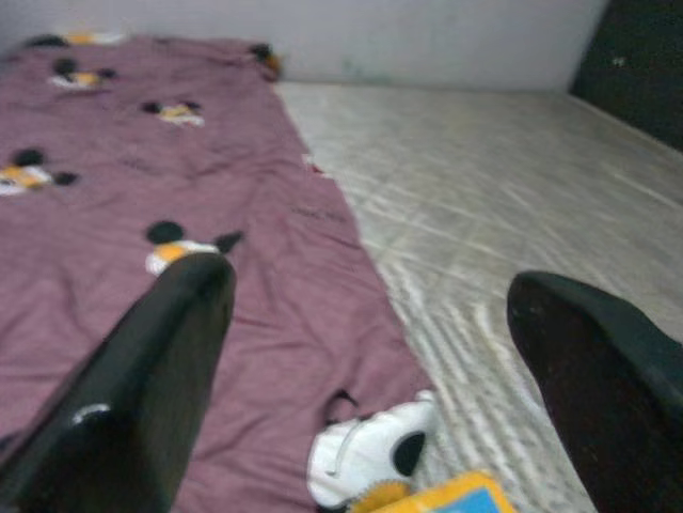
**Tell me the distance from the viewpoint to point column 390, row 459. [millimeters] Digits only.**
371

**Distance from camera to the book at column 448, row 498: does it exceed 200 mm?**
Yes.

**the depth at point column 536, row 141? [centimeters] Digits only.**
116.6

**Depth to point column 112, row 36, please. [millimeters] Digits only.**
1039

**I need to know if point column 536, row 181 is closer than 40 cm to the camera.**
No.

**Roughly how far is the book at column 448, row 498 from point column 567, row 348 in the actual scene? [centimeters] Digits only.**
36.7

